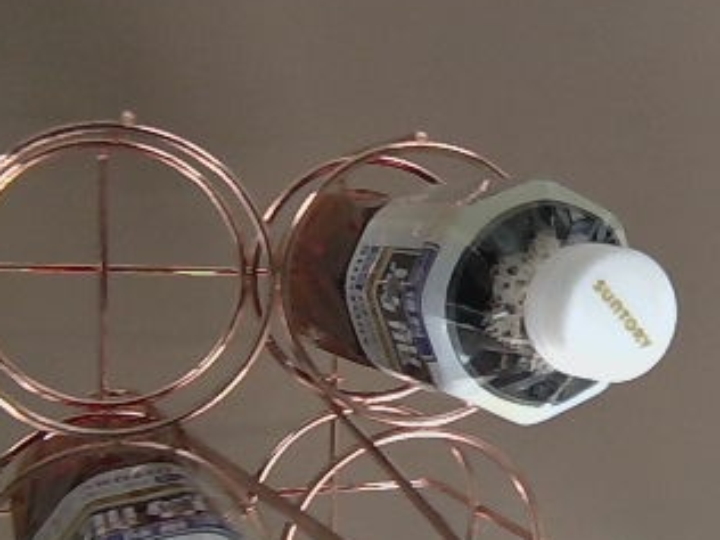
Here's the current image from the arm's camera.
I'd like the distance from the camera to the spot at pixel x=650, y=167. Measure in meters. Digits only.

0.552

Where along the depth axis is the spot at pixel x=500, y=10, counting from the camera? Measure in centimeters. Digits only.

54.1

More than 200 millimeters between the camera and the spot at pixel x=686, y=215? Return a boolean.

true

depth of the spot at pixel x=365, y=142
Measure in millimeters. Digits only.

530

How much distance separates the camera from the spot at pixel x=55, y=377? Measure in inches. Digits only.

20.0

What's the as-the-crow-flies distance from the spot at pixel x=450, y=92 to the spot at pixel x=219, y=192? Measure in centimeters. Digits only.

12.3

